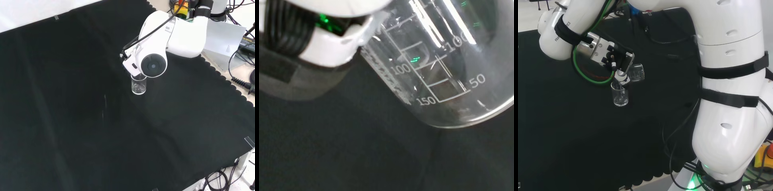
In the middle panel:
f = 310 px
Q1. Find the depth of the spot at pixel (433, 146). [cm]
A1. 35 centimetres

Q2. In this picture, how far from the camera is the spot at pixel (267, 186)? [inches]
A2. 9 inches

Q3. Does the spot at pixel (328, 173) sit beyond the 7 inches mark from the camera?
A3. yes

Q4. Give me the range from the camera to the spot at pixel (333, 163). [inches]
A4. 10 inches

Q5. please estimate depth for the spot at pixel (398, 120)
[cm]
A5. 32 centimetres

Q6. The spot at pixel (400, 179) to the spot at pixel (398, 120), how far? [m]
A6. 0.06 metres

